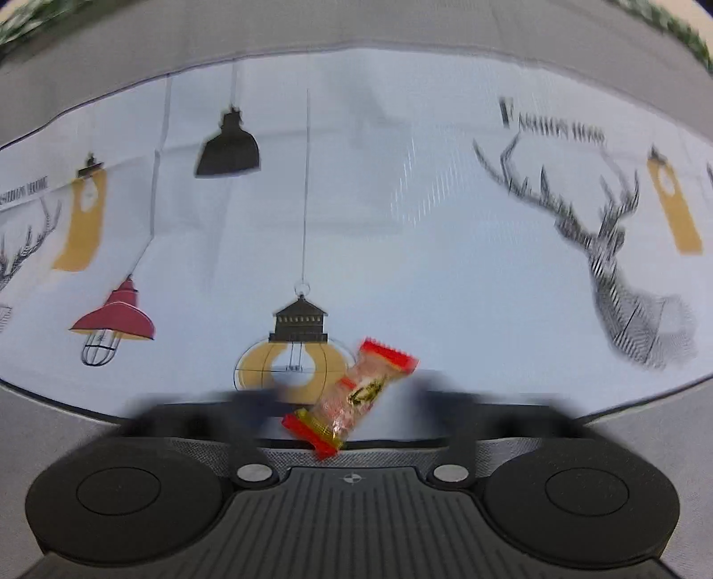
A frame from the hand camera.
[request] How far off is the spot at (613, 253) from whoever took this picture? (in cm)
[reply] The spot at (613, 253) sits about 20.0 cm away.
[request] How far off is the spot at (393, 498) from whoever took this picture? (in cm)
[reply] The spot at (393, 498) sits about 5.0 cm away.
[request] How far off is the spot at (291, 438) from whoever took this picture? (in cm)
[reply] The spot at (291, 438) sits about 12.8 cm away.
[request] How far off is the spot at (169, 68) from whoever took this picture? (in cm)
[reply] The spot at (169, 68) sits about 22.2 cm away.
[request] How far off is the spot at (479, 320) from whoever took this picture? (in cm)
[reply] The spot at (479, 320) sits about 18.1 cm away.
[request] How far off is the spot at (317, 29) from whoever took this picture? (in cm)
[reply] The spot at (317, 29) sits about 22.4 cm away.
